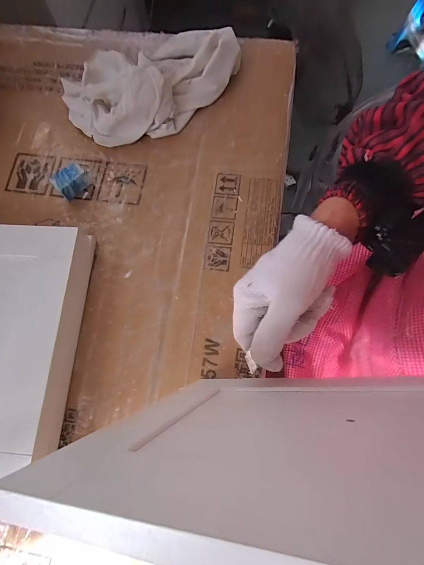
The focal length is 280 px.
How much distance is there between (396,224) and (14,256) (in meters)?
0.397

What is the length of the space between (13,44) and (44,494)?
0.654 metres

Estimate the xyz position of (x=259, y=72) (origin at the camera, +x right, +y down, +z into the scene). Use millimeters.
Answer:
(71, -320, 463)

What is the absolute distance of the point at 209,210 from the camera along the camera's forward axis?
38.3 cm

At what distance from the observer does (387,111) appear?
25.1cm

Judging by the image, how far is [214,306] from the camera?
1.112 feet

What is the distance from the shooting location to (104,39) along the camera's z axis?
0.479m

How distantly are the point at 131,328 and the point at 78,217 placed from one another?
174mm

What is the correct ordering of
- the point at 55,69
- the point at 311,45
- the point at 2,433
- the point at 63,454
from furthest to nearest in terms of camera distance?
1. the point at 311,45
2. the point at 55,69
3. the point at 2,433
4. the point at 63,454

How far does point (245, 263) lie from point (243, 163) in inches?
5.83

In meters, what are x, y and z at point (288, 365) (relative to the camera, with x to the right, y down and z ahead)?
(0.094, 0.104, 0.341)

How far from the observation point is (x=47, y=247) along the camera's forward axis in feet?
1.071

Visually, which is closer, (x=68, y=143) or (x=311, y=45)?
(x=68, y=143)

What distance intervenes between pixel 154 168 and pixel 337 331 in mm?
330

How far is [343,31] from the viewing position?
94.4 cm

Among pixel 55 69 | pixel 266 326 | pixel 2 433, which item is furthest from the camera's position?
pixel 55 69

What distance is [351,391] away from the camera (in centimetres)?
21.7

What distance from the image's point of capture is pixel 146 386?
1.009ft

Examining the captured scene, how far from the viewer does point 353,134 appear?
0.953ft

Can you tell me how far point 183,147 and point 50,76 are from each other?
0.256 m

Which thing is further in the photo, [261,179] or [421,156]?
[261,179]

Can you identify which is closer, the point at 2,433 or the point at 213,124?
the point at 2,433

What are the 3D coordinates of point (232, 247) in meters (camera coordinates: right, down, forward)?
(0.025, -0.043, 0.363)
